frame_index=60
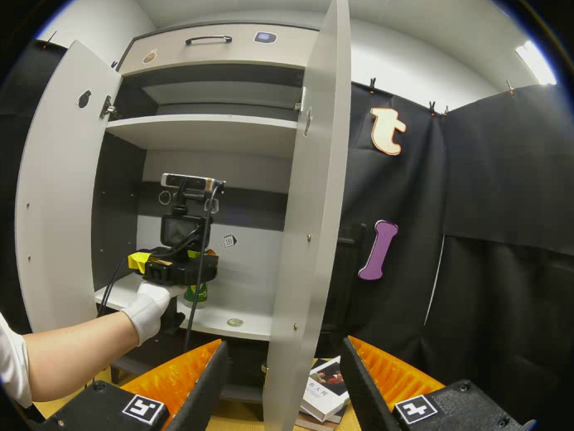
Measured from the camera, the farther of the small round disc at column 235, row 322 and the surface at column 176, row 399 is the small round disc at column 235, row 322.
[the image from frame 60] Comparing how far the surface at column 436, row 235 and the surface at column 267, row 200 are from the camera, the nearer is the surface at column 267, row 200.
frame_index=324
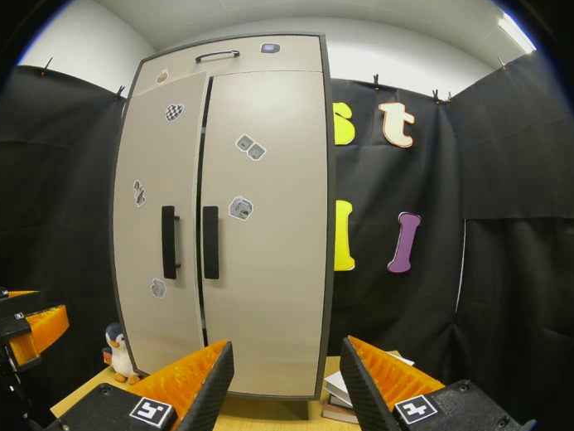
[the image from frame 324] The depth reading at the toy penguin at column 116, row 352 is five hundred sixty millimetres.
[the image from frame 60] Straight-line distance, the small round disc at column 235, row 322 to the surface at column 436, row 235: one thousand one hundred forty-eight millimetres.
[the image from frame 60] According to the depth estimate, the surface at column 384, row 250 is one thousand one hundred eighteen millimetres from the camera.
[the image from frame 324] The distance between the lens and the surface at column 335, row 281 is one thousand thirty-four millimetres.
